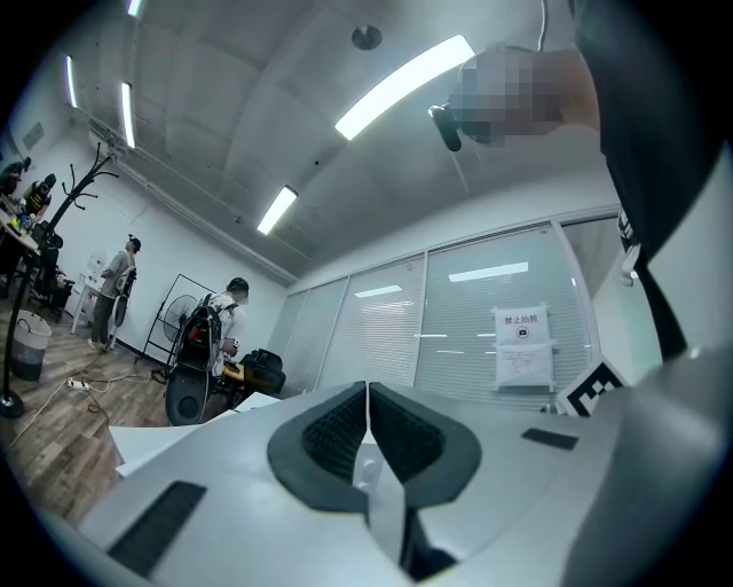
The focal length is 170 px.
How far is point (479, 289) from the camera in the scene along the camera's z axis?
1.220m

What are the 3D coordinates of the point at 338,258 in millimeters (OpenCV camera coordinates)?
(-521, -658, 3111)

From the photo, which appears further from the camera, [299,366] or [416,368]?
[299,366]

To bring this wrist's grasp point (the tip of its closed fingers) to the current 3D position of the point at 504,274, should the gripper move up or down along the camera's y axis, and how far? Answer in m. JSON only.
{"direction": "up", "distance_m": 0.205}

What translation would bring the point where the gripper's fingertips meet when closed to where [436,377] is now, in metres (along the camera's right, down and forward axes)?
(0.513, 0.568, 1.051)

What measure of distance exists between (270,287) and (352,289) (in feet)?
9.632

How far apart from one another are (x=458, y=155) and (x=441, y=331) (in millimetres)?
2246

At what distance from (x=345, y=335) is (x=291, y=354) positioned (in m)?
1.416

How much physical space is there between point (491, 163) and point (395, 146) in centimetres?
130.2

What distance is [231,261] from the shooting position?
11.510 ft

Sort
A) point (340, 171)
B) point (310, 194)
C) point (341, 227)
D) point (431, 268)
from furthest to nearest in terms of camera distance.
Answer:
point (341, 227), point (310, 194), point (340, 171), point (431, 268)

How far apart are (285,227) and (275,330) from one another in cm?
258.9

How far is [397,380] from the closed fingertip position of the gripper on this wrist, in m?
1.433

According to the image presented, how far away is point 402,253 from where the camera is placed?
2.000 metres

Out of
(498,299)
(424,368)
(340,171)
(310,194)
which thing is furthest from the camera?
(310,194)

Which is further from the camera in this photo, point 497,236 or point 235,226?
point 235,226

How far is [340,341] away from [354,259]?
4.217 ft

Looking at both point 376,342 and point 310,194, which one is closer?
point 376,342

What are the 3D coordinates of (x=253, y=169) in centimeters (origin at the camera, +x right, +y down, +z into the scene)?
(-226.0, -250.8, 264.2)

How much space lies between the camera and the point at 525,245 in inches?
41.99

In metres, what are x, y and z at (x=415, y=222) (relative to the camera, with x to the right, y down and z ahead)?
(0.626, -0.925, 2.101)

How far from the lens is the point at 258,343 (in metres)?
3.733

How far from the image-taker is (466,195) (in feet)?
5.615

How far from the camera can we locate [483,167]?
1.680 meters

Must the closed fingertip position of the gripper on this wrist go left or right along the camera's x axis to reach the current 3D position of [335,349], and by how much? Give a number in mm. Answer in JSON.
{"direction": "left", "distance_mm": 403}

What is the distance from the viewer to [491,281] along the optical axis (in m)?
1.173

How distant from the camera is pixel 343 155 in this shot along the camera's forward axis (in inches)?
87.68
